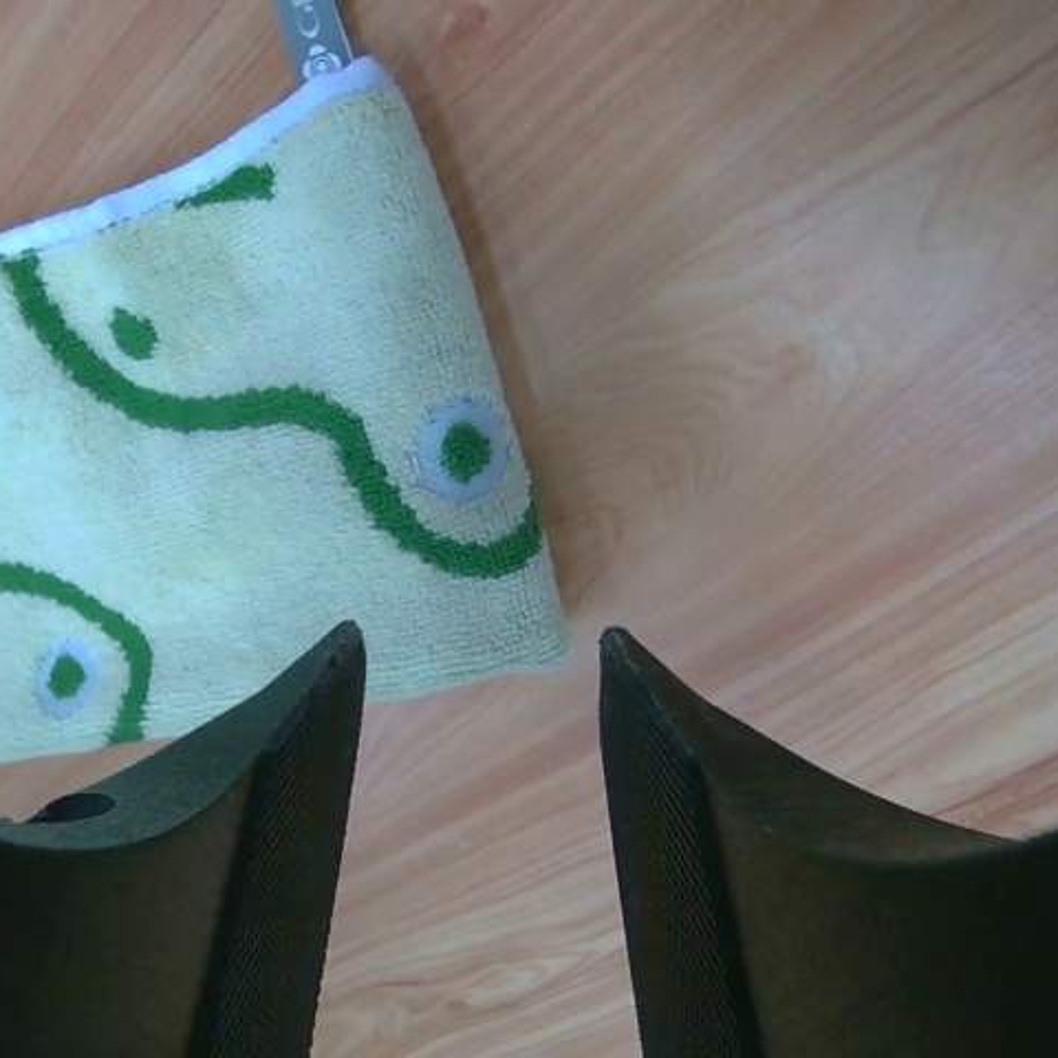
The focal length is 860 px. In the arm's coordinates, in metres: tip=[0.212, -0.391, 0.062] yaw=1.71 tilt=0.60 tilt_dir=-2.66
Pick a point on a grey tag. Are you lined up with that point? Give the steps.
Grey tag: at (318, 42)
Where the gripper would land if lowered vertically: (511, 597)
Error right in the image ≈ -0.042 m
Error up in the image ≈ 0.106 m
Image right, in the arm's axes = (cos(yaw), sin(yaw)) = (cos(1.71), sin(1.71)) = (-0.139, 0.990)
Image up, in the arm's axes = (-sin(yaw), cos(yaw)) = (-0.990, -0.139)
Move = error right × image right + error up × image up = -0.042 × (-0.139, 0.990) + 0.106 × (-0.990, -0.139) = (-0.099, -0.056) m
New position = tip + move = (0.212, -0.391) + (-0.099, -0.056) = (0.113, -0.447) m
Distance to move = √((-0.099)² + (-0.056)²) = 0.114 m
Lined up (within 0.02 m)? 0.114 ≥ 0.02, so no
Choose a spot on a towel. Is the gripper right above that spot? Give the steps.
Towel: at (91, 468)
Where the gripper would land if lowered vertically: (511, 597)
Error right in the image ≈ -0.098 m
Error up in the image ≈ 0.022 m
Image right, in the arm's axes = (cos(yaw), sin(yaw)) = (cos(1.71), sin(1.71)) = (-0.139, 0.990)
Image up, in the arm's axes = (-sin(yaw), cos(yaw)) = (-0.990, -0.139)
Move = error right × image right + error up × image up = -0.098 × (-0.139, 0.990) + 0.022 × (-0.990, -0.139) = (-0.008, -0.100) m
New position = tip + move = (0.212, -0.391) + (-0.008, -0.100) = (0.204, -0.491) m
Distance to move = √((-0.008)² + (-0.100)²) = 0.100 m
Lined up (within 0.02 m)? 0.100 ≥ 0.02, so no
